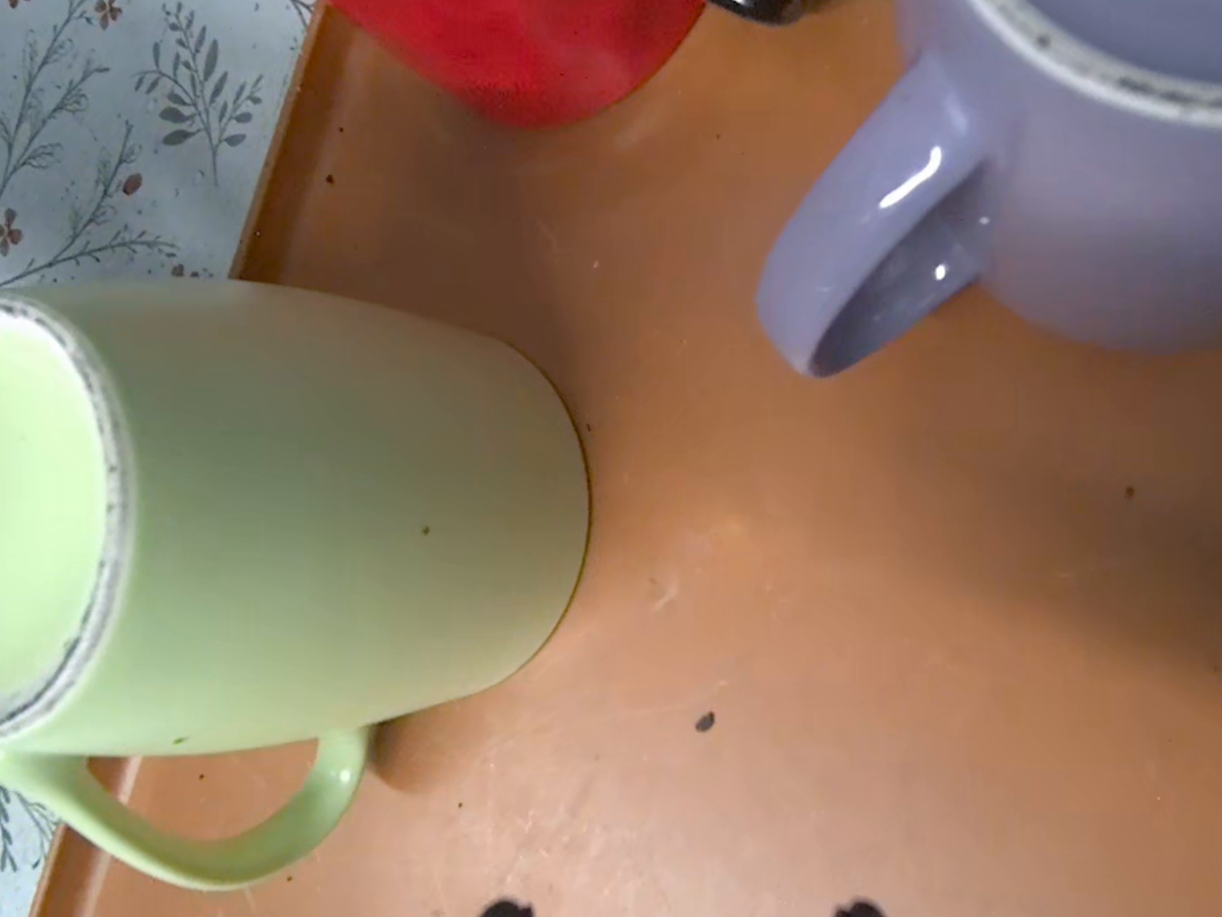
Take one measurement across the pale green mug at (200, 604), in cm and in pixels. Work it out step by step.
Physical size ≈ 10.3 cm
Edges: (138, 871), (276, 286)
Apparent size = √((276 − 138)² + (871 − 286)²) = 601 px
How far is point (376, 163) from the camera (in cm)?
23.1
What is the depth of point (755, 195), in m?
0.19
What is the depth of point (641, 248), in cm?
20.2
